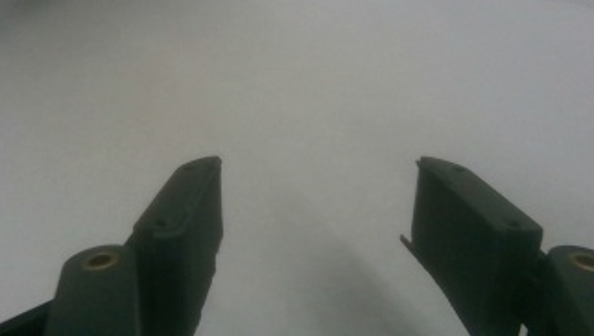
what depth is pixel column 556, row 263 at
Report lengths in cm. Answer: The camera is 6.7 centimeters from pixel column 556, row 263.
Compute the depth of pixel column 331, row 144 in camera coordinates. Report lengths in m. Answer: Roughly 0.173 meters from the viewpoint.
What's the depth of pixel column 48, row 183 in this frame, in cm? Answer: It's 16.8 centimeters away.
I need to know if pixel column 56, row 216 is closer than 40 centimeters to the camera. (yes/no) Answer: Yes
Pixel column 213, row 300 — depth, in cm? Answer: Around 13.9 centimeters.
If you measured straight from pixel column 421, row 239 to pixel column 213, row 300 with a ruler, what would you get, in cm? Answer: approx 7.8 centimeters
